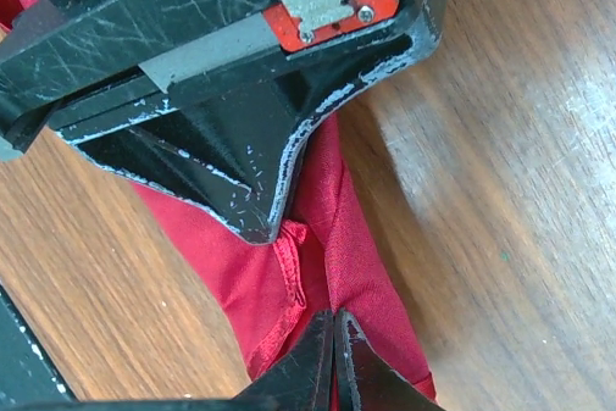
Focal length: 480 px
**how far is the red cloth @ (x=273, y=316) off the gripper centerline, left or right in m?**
0.025 meters to the left

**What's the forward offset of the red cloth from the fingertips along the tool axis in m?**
0.024 meters

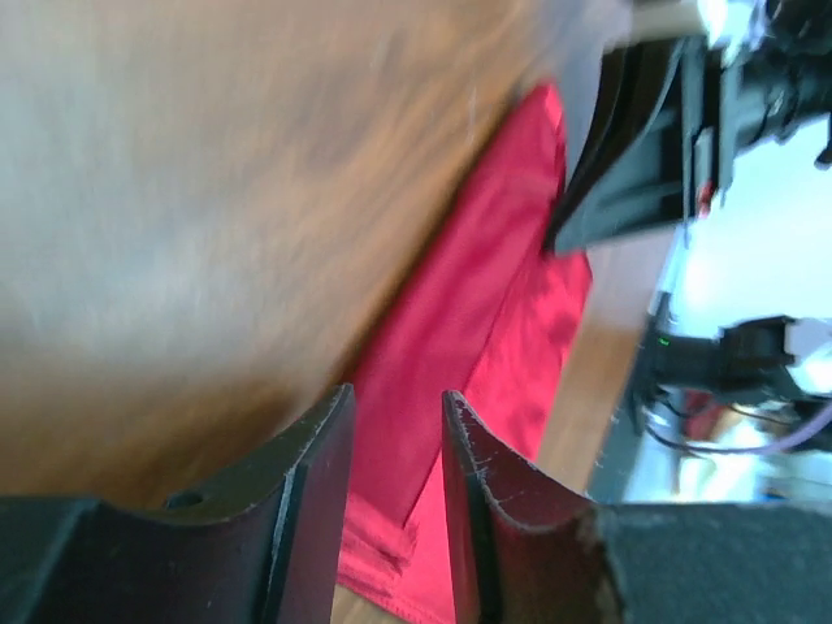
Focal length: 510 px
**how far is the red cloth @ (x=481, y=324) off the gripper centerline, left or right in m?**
0.035 meters to the right

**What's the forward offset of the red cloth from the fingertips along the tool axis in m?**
0.072 meters

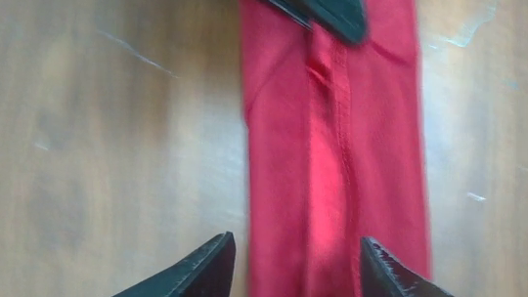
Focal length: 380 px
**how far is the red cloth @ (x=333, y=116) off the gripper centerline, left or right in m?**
0.017 meters to the right

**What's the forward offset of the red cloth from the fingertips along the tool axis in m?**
0.070 meters

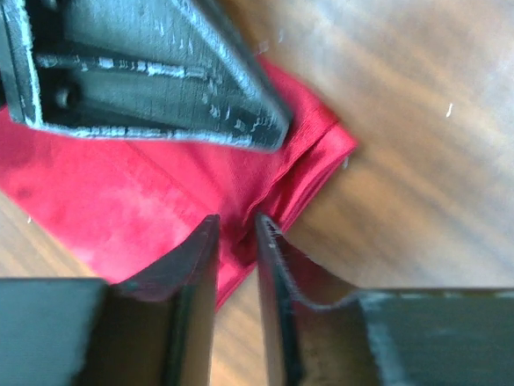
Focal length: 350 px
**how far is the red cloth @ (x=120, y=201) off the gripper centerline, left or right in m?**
0.063 meters to the left

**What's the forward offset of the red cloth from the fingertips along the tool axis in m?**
0.029 meters

